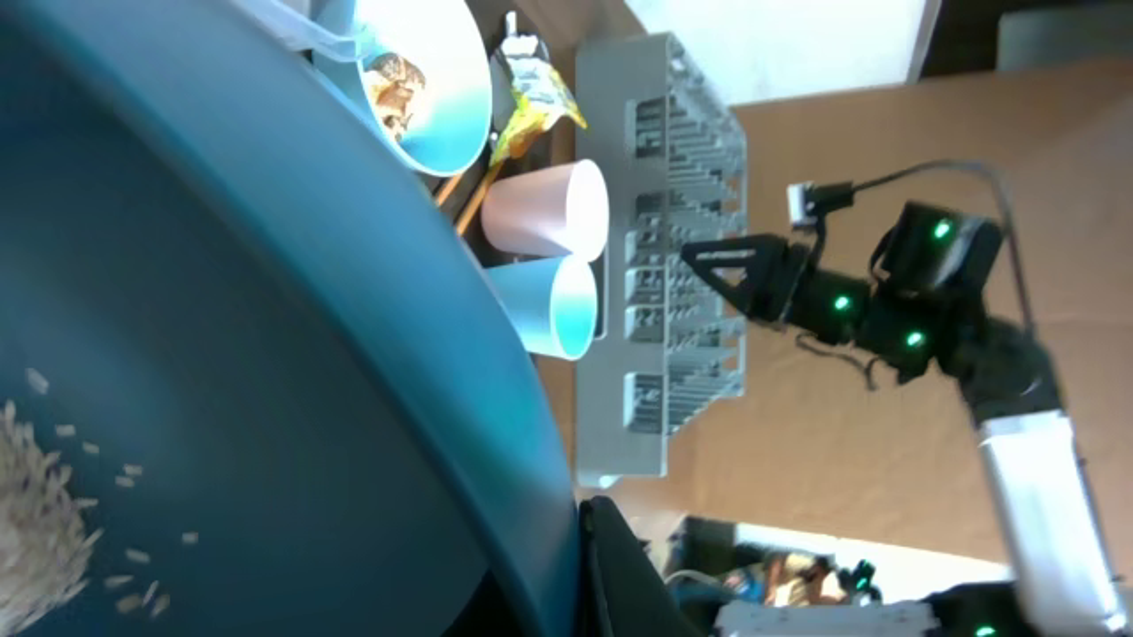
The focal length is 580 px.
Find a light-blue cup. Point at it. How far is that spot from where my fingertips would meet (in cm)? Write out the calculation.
Where the fingertips would meet: pixel (564, 523), depth ≈ 9.5 cm
Light-blue cup: pixel (544, 289), depth ≈ 40.5 cm
Forward = object depth - fingertip depth = 40.5 - 9.5 = 31.0 cm
Right of the fingertips ≈ -1.8 cm
Down from the fingertips ≈ -5.5 cm
Distance = sqrt(forward^2 + right^2 + down^2) = sqrt(31.0^2 + (-1.8)^2 + (-5.5)^2) = 31.5 cm
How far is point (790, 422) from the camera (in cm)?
107.8
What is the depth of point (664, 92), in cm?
58.0
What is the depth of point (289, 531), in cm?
12.3
